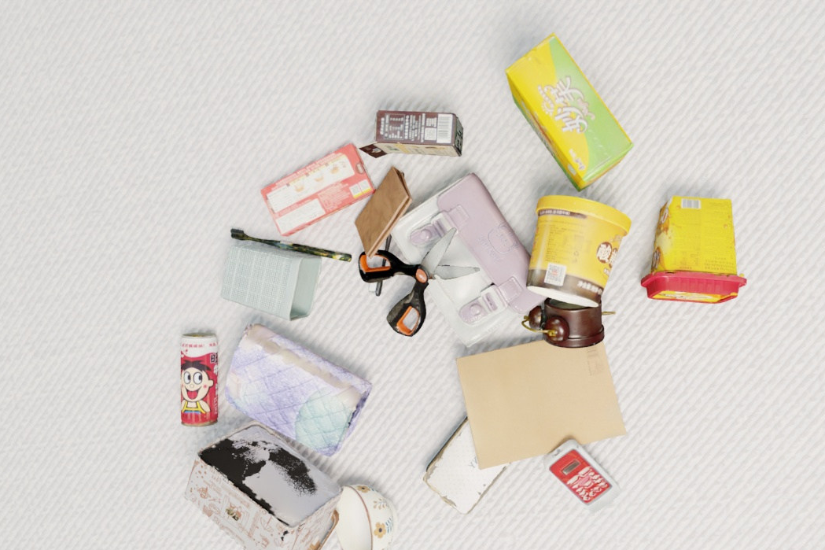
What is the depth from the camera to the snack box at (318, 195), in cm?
103.4
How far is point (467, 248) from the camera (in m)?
0.929
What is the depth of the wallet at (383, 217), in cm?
97.7
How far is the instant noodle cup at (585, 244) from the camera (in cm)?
90.0
